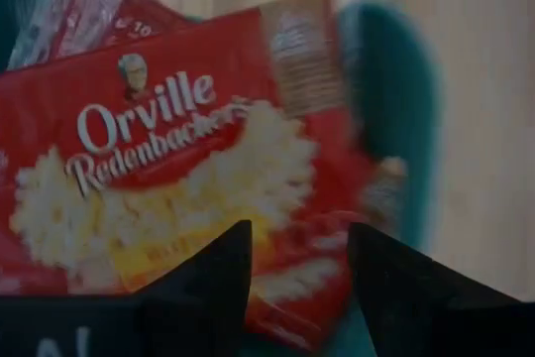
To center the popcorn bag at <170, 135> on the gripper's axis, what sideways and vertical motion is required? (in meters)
Shift 0.059 meters to the left and 0.024 meters up.

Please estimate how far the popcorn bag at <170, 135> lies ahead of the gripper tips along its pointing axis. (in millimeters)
That'd be 52 millimeters.

